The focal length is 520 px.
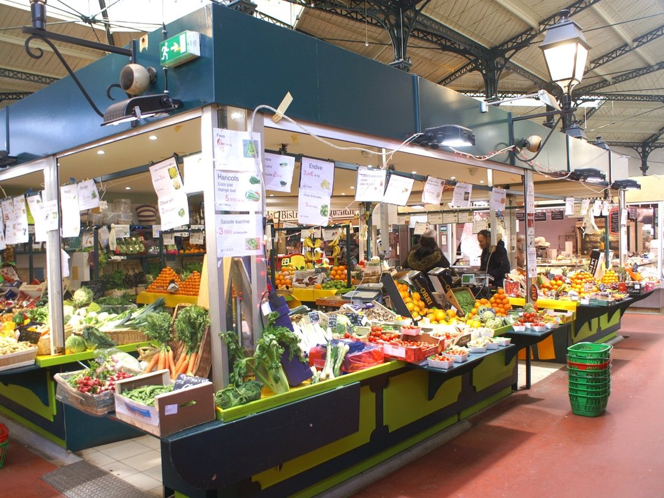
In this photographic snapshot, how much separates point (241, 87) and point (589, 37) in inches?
570

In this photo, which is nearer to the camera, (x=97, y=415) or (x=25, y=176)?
(x=97, y=415)

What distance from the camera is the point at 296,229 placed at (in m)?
7.98

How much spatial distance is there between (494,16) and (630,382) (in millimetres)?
9829

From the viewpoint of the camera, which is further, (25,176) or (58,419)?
(25,176)

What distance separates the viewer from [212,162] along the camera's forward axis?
304cm

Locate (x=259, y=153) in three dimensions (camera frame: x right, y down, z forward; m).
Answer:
(-0.45, -0.60, 3.27)

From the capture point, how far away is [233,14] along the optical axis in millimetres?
3192

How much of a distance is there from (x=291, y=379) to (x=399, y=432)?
4.94ft

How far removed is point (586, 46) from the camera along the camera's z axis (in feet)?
17.2

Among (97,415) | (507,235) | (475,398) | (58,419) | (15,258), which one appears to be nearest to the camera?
(97,415)

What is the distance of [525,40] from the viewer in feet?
46.6

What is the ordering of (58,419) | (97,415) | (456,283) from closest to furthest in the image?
(97,415)
(58,419)
(456,283)

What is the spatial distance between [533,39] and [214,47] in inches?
547

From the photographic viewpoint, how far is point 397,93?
15.3ft

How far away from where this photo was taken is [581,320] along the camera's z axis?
7.68 metres

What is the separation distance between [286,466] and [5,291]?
574 cm

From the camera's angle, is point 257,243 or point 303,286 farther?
point 303,286

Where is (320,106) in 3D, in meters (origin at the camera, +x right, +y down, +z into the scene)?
(-0.08, -1.04, 3.80)

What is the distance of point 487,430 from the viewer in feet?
16.5

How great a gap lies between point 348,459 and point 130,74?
304 centimetres

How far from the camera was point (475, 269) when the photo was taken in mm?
10796

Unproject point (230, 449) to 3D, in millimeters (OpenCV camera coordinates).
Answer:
(-546, 1080, 2811)
